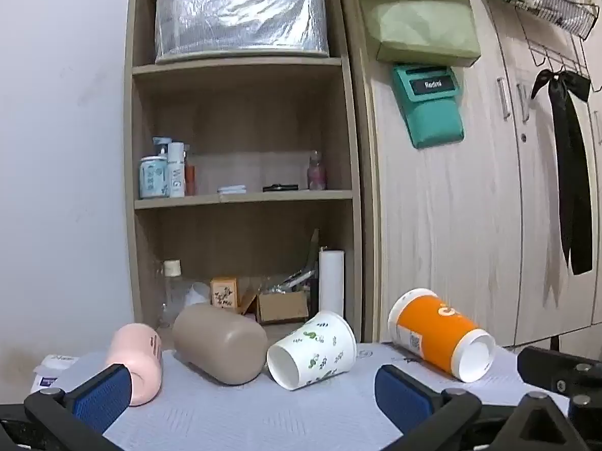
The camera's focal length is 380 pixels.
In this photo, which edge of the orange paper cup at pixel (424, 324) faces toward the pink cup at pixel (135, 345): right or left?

left

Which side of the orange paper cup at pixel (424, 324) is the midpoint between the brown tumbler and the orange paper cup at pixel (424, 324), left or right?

left

